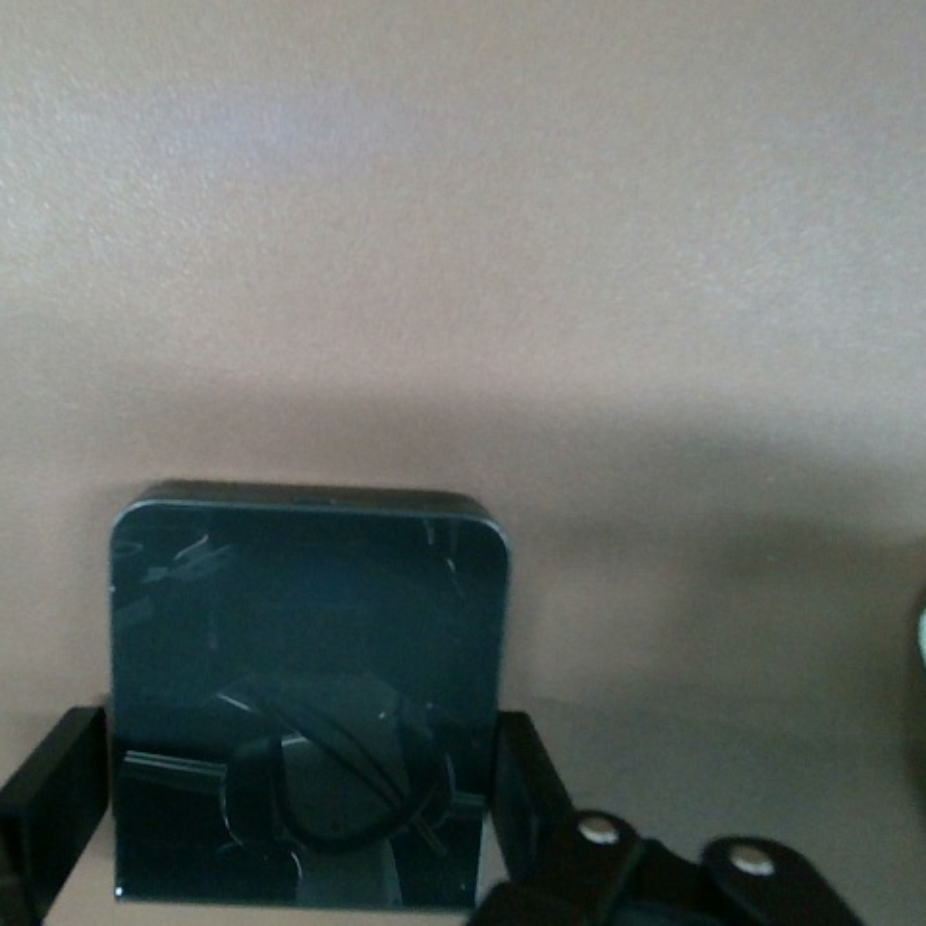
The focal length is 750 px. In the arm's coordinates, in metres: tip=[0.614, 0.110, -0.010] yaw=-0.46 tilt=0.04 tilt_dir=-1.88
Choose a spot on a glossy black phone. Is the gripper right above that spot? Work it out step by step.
Glossy black phone: at (307, 697)
Going straight down, the gripper lands at: (304, 737)
Offset right in the image ≈ 0.003 m
Offset up in the image ≈ 0.021 m
Image right, in the arm's axes = (cos(yaw), sin(yaw)) = (cos(-0.46), sin(-0.46)) = (0.896, -0.444)
Image up, in the arm's axes = (-sin(yaw), cos(yaw)) = (0.444, 0.896)
Move = offset right * image right + offset up * image up = 0.003 * (0.896, -0.444) + 0.021 * (0.444, 0.896) = (0.012, 0.017) m
Goal = tip + move = (0.614, 0.110) + (0.012, 0.017) = (0.626, 0.127) m
Distance to move = sqrt(0.012^2 + 0.017^2) = 0.021 m
Lined up (within 0.02 m)? 0.021 >= 0.02, so no
